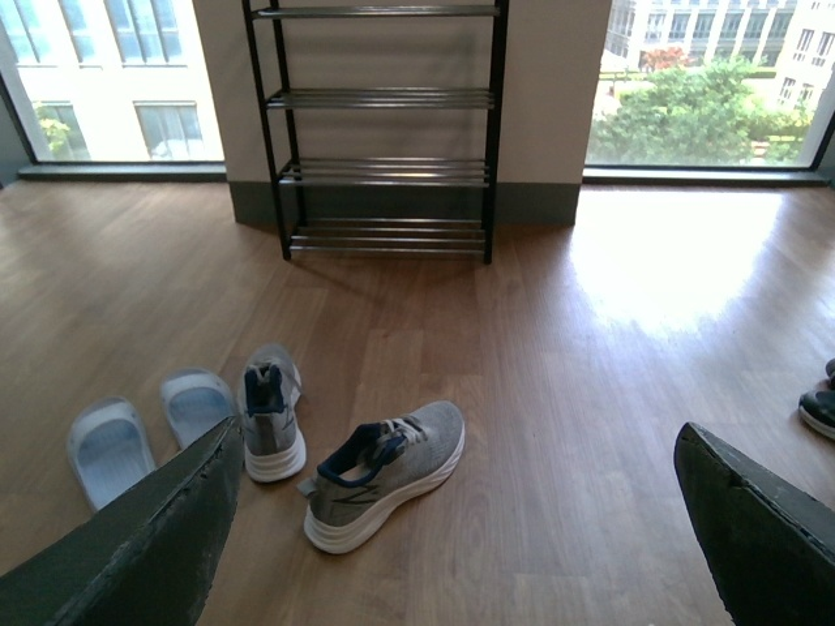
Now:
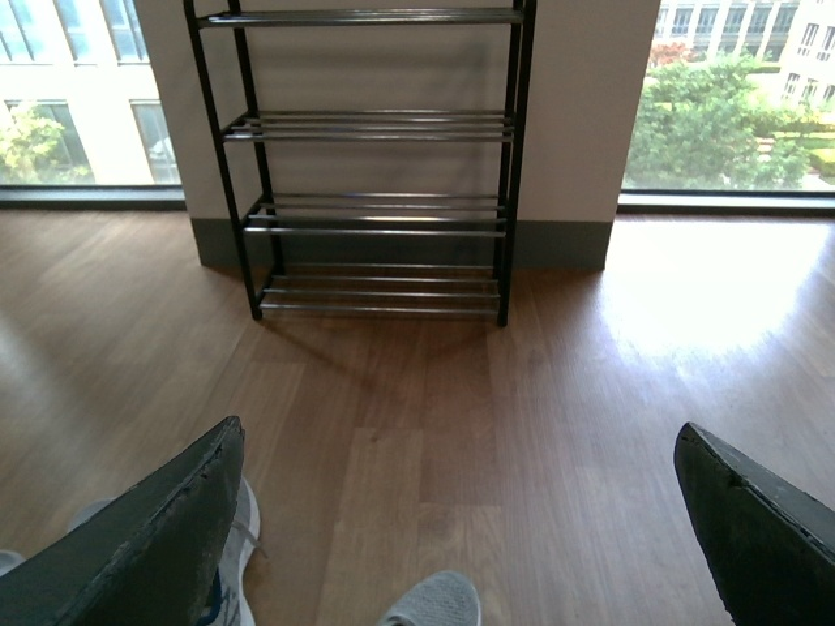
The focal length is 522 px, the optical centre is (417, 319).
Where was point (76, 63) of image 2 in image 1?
[81, 65]
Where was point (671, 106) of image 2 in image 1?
[667, 109]
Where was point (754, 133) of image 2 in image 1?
[749, 137]
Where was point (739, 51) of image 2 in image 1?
[735, 56]
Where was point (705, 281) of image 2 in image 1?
[700, 282]
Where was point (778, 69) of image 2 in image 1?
[774, 74]
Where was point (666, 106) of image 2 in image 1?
[662, 109]
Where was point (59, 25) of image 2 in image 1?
[65, 28]
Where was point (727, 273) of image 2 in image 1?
[722, 275]
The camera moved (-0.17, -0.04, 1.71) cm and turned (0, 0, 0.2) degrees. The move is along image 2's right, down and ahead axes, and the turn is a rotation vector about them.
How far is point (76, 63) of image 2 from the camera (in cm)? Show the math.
In image 1: (81, 65)
Lens distortion: small
With the camera's turn undone = (81, 65) rotated by (0, 0, -0.2) degrees = (80, 66)
Disparity in x = 80 - 76 = 4 px, too small to triangulate
Depth by eye: about 142.1 cm
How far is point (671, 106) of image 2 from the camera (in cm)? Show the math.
In image 1: (667, 109)
Lens distortion: small
With the camera's turn undone = (667, 109) rotated by (0, 0, -0.2) degrees = (666, 108)
Disparity in x = 666 - 671 = -5 px, too small to triangulate
Depth by eye: about 140.5 cm
